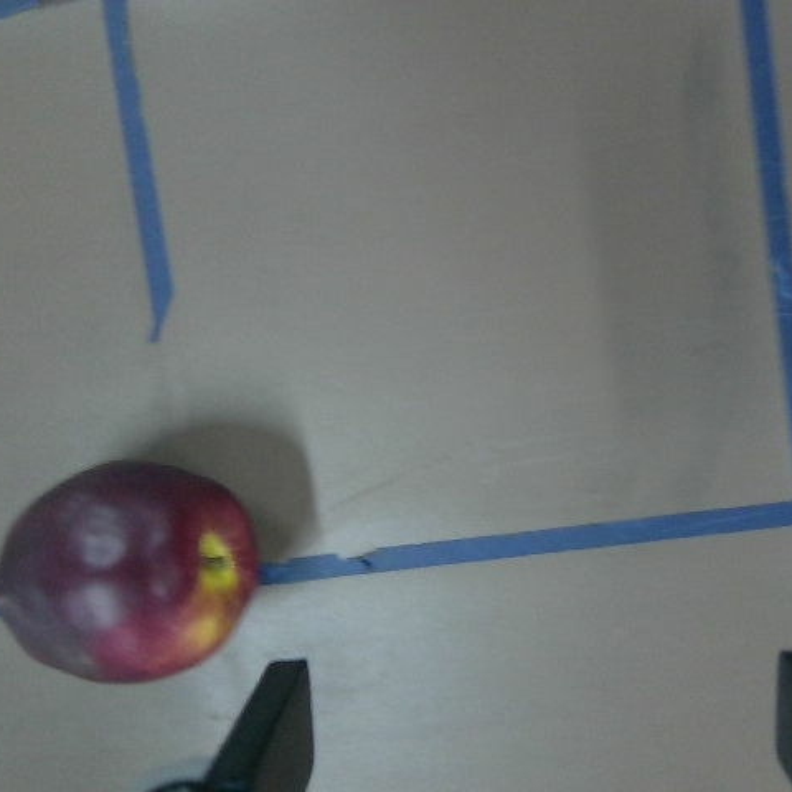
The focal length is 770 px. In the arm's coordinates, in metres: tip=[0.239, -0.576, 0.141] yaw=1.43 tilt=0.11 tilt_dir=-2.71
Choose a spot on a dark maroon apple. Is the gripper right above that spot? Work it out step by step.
Dark maroon apple: at (127, 570)
Going straight down, the gripper lands at: (534, 533)
Error right in the image ≈ -0.132 m
Error up in the image ≈ 0.002 m
Image right, in the arm's axes = (cos(yaw), sin(yaw)) = (cos(1.43), sin(1.43)) = (0.140, 0.990)
Image up, in the arm's axes = (-sin(yaw), cos(yaw)) = (-0.990, 0.140)
Move = error right × image right + error up × image up = -0.132 × (0.140, 0.990) + 0.002 × (-0.990, 0.140) = (-0.020, -0.130) m
New position = tip + move = (0.239, -0.576) + (-0.020, -0.130) = (0.219, -0.706) m
Distance to move = √((-0.020)² + (-0.130)²) = 0.132 m
Lined up (within 0.02 m)? 0.132 ≥ 0.02, so no
